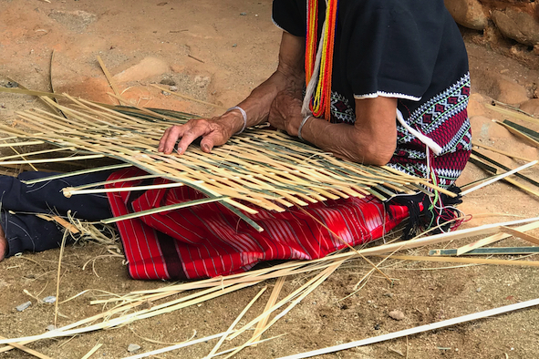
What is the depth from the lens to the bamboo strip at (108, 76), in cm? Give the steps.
Edge pixels: (97, 55), (122, 103)
Real size across the line of sight ≈ 20.0 cm
Size in pixels = sqrt((122 - 97)^2 + (103 - 55)^2) = 54 px
Focal length ≈ 900 px
Depth = focal length * real size / size in pixels = 900 * 20.0 / 54 = 333.3 cm
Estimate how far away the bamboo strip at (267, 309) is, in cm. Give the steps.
Edge pixels: (283, 276), (254, 341)
Real size across the line of sight ≈ 16.0 cm
Size in pixels = sqrt((283 - 254)^2 + (341 - 276)^2) = 71 px
Depth = focal length * real size / size in pixels = 900 * 16.0 / 71 = 202.8 cm
